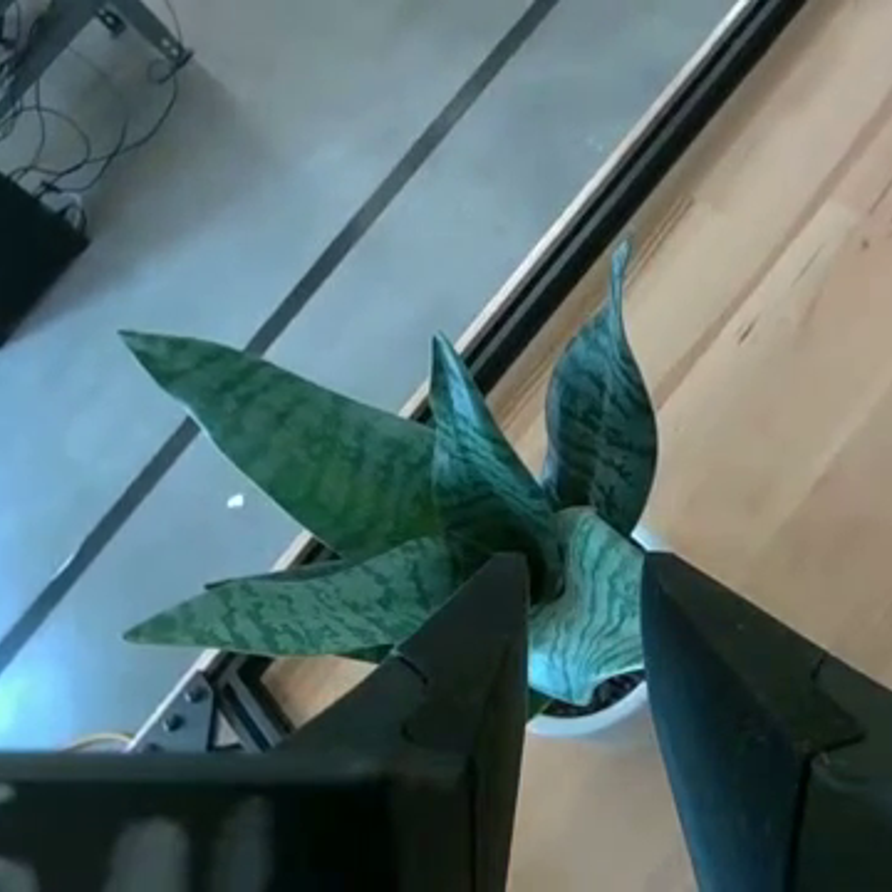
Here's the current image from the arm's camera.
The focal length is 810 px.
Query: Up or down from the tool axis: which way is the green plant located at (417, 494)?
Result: down
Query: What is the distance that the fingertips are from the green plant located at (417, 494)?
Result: ~15.6 centimeters
